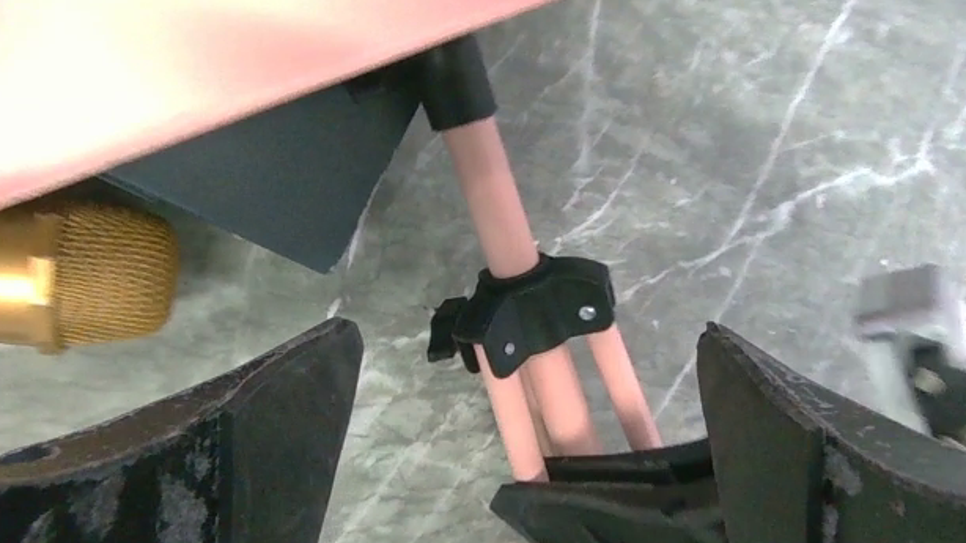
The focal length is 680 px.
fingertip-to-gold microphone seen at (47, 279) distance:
5.6 inches
